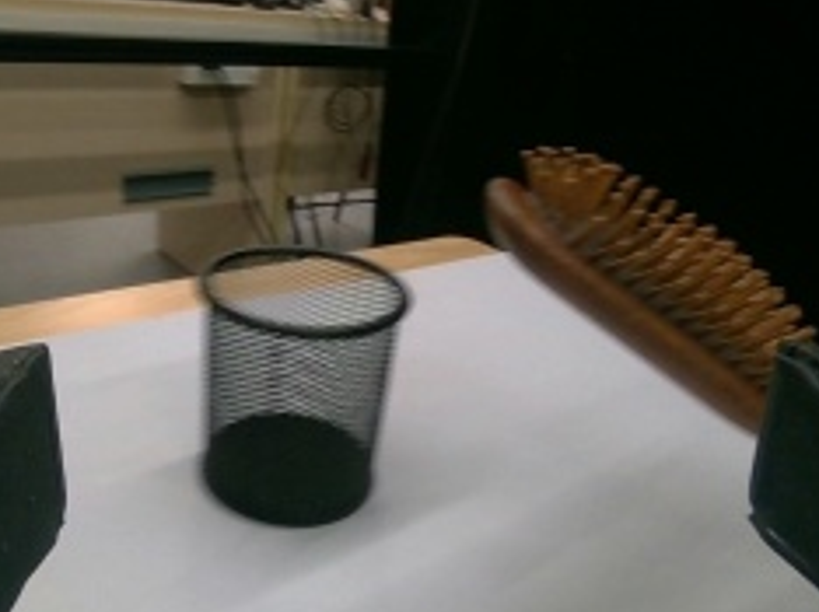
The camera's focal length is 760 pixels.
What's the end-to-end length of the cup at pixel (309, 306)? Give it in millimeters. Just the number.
124

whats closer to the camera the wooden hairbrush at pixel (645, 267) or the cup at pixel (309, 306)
wooden hairbrush

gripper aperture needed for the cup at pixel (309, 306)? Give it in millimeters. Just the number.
74

